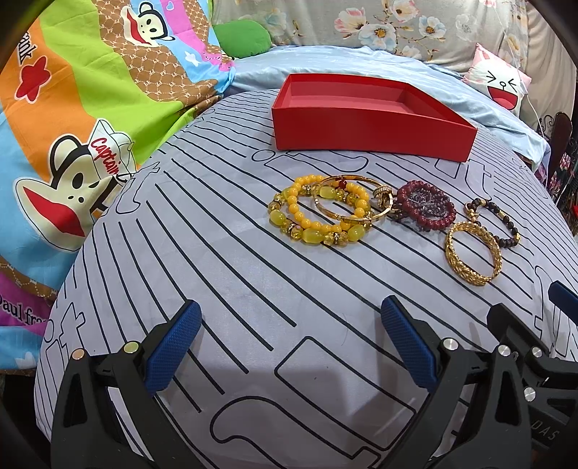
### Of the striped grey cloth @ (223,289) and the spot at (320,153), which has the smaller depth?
the striped grey cloth @ (223,289)

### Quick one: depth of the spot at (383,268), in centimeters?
13.3 cm

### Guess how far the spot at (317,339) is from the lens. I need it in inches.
4.3 in

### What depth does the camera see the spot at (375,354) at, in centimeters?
9.9 cm

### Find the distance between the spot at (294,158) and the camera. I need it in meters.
0.217 m

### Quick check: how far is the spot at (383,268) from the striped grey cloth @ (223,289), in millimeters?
103 mm

